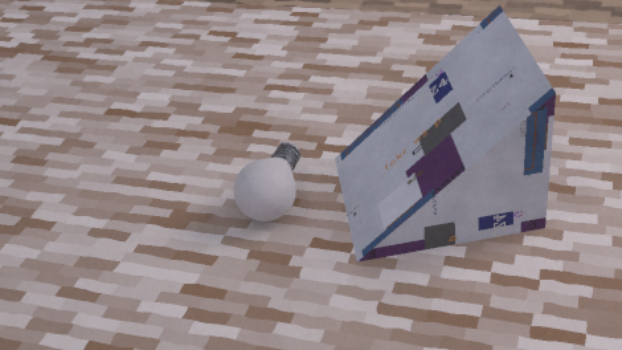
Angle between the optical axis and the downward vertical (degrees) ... 51°
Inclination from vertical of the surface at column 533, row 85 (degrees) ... 50°
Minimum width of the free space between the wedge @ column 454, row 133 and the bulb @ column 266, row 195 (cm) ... 2.8cm
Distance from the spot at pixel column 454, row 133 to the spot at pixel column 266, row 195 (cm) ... 11.8cm
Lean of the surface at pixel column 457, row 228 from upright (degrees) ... 0°
